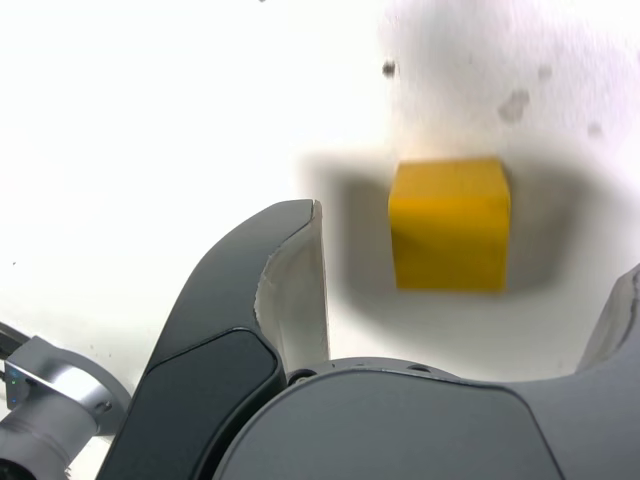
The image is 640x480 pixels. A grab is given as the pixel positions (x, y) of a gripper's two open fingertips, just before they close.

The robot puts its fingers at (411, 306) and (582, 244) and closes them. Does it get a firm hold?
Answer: No

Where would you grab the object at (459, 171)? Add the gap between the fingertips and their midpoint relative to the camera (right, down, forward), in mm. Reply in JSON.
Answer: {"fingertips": [[373, 213], [529, 210]], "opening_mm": 63, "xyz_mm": [56, -12, 167]}

